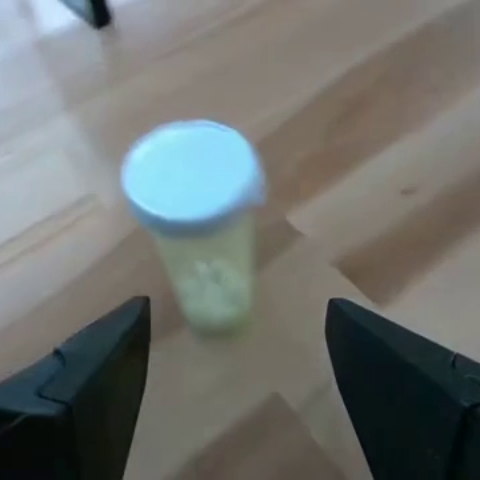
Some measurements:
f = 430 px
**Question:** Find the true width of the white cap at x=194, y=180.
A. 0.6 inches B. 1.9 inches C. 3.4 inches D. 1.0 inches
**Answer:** D

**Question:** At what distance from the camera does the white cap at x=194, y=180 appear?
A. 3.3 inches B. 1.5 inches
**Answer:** A

